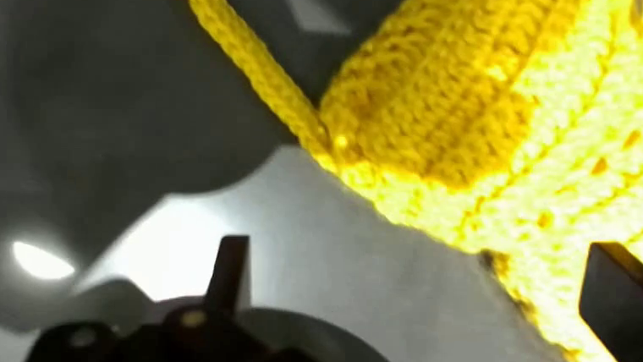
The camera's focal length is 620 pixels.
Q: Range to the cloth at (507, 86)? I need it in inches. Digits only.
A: 7.6
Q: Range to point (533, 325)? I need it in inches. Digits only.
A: 10.8
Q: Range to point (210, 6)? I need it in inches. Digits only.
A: 8.3
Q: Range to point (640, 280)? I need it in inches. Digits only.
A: 5.4
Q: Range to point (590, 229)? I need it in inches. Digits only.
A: 8.2
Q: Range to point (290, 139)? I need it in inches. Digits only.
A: 9.1
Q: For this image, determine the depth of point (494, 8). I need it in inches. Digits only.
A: 7.8
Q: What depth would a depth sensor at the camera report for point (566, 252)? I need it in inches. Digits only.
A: 8.4
